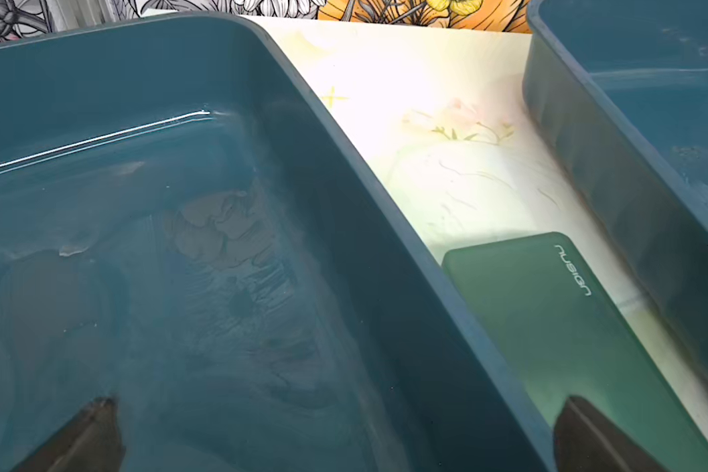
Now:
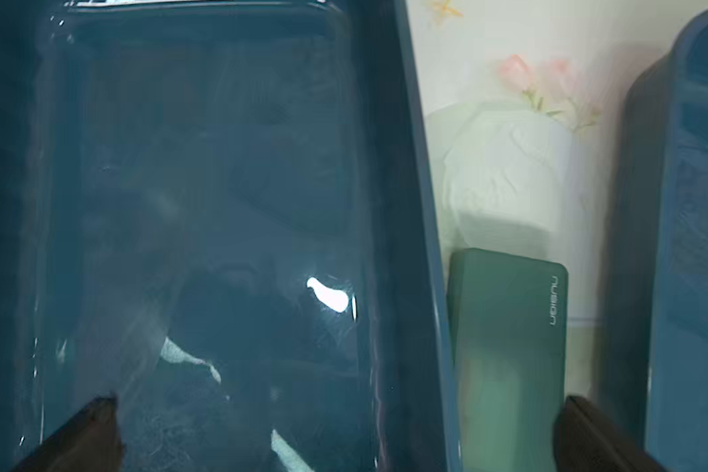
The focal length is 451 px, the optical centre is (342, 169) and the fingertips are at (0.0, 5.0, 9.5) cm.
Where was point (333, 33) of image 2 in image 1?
[228, 130]
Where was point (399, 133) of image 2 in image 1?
[324, 172]
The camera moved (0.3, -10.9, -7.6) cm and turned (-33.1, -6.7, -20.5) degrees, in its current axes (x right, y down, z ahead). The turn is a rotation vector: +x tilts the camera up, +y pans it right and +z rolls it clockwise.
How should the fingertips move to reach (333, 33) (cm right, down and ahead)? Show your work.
Same point in image 1: (228, 130)
Lens distortion: small
With the camera's turn undone = (228, 130) rotated by (33.1, 6.7, 20.5) degrees = (341, -216)
Shift in y = -216 - 33 = -249 px
Pixels from centre = -216 - 169 = -385 px
Depth = (focal length × move down - pixels from centre × move ahead) / shift = (451 × (-10.9) - (-385) × (-7.6)) / (-249) = (-4915.9 - 2926) / (-249) = -7841.9 / (-249) = 31.5 cm
Right of the camera ≈ -0.6 cm
Down from the camera ≈ -8.9 cm
From the fingertips = (right, down, depth) - fingertips = (-0.6, -8.9, 31.5) - (0.0, 5.0, 9.5) = (-0.6, -13.9, 22.0) cm
Between the fingers? no
